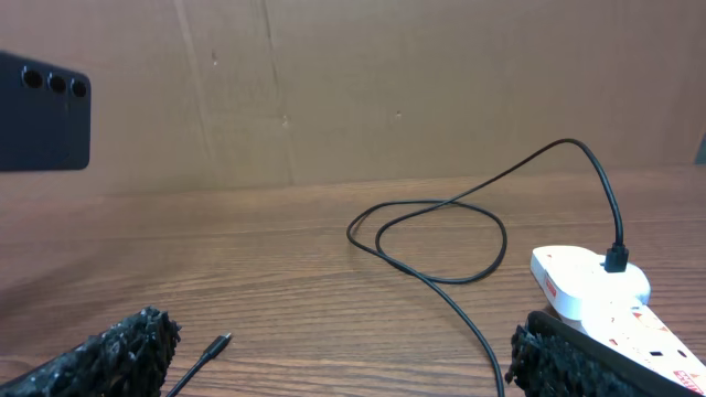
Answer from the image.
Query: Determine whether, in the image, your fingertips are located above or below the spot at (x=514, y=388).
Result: In the image, the fingertips are above the spot at (x=514, y=388).
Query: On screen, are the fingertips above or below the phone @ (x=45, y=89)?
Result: The fingertips appear below the phone @ (x=45, y=89) in the image.
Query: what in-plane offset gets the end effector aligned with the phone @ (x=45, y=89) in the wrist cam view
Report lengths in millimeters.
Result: It needs 210 mm left and 37 mm up.
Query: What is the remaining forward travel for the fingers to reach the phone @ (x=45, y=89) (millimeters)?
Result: It's 179 mm.
